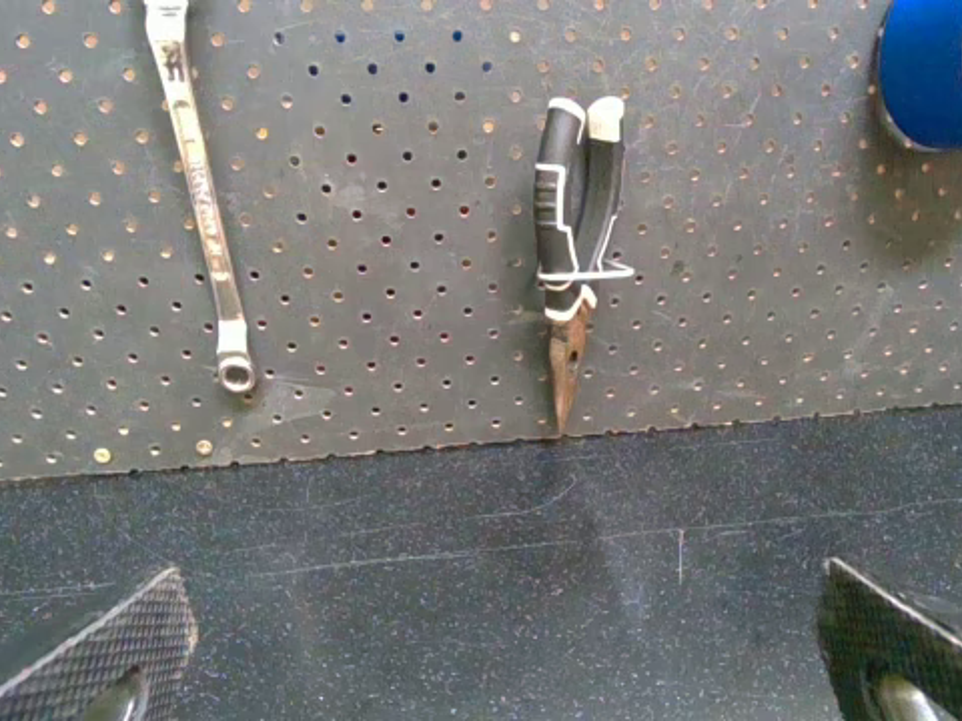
1. Say how far the tool tip is from the pegboard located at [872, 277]. (Unit: inches) Number only.
13.8
2. Work out how far the silver ratchet wrench is from the camera's viewpoint. (Unit: inches) Number only.
12.5
3. What is the lateral distance, with direction, from the gripper tips to the silver ratchet wrench? (Unit: inches) Number only. Use signs: + is right.
-5.4
